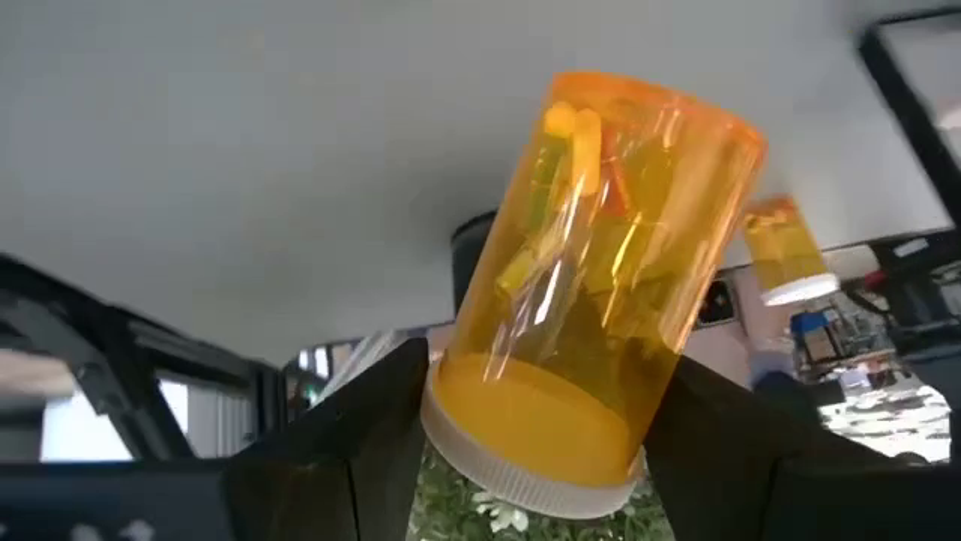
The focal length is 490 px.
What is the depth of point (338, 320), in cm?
38.5
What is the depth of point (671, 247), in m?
0.075
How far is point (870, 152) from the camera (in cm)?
30.2
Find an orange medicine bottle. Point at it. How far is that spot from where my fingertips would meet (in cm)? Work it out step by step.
Where the fingertips would meet: pixel (529, 359), depth ~ 11.0 cm
Orange medicine bottle: pixel (610, 286), depth ~ 7.5 cm
Ahead = object depth - fingertip depth = 7.5 - 11.0 = -3.5 cm
Right of the fingertips ~ 0.9 cm
Down from the fingertips ~ -1.7 cm
Total distance = sqrt(ahead**2 + right**2 + down**2) = sqrt((-3.5)**2 + 0.9**2 + (-1.7)**2) = 4.0 cm
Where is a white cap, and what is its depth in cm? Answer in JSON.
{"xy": [524, 441], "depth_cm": 7.5}
